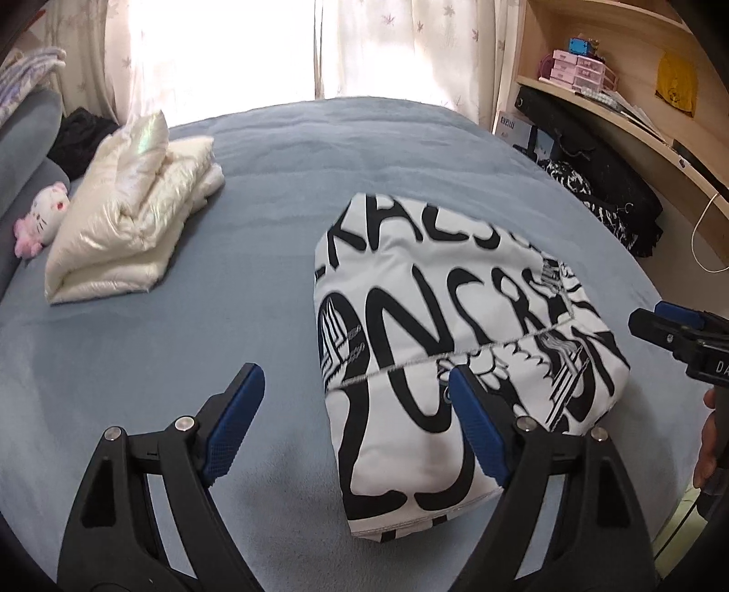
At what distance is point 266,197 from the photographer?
51.0 centimetres

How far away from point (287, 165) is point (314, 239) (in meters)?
0.311

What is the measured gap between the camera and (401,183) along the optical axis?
56.9 centimetres

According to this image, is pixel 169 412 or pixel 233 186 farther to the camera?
pixel 233 186

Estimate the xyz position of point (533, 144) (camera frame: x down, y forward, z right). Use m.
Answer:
(-0.752, 1.059, 0.861)

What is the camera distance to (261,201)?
1.626 ft

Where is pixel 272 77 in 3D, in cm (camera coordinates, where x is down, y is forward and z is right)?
(-107.3, 103.0, -43.4)

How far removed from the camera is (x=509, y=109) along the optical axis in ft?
3.671

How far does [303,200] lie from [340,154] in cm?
24.7

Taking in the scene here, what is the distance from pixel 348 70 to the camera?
1.064 m

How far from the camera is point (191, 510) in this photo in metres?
0.044

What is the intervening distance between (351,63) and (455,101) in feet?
1.873

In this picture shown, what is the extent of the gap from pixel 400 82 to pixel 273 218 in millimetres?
1209

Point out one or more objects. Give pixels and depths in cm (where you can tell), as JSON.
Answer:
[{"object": "folded cream puffer coat", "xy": [132, 214], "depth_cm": 31.1}, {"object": "folded jacket", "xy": [456, 346]}]

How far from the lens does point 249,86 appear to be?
40.75 inches

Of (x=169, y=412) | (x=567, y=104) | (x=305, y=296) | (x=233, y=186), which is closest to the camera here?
(x=169, y=412)

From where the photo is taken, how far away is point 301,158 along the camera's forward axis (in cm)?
64.1

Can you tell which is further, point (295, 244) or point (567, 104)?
point (567, 104)
